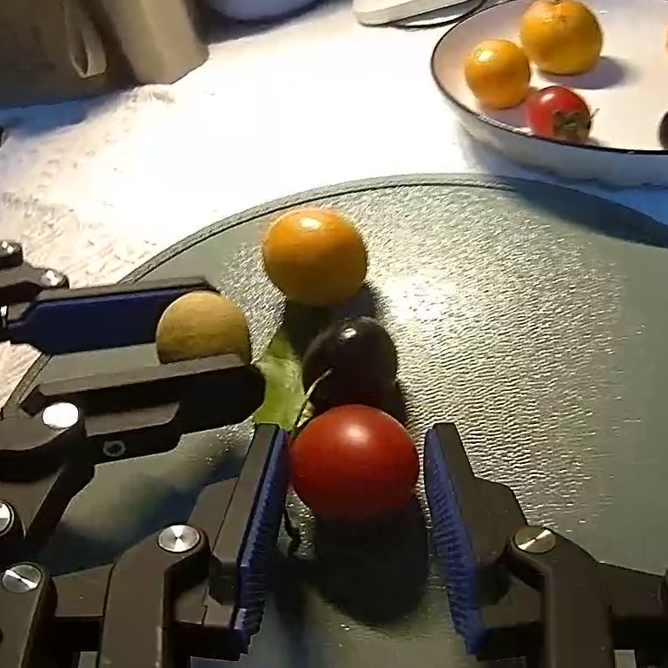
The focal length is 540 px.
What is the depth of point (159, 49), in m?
0.354
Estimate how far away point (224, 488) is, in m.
0.094
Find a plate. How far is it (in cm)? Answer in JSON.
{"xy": [635, 84], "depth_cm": 22.2}
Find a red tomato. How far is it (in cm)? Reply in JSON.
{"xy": [355, 465], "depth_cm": 11.0}
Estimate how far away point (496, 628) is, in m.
0.064
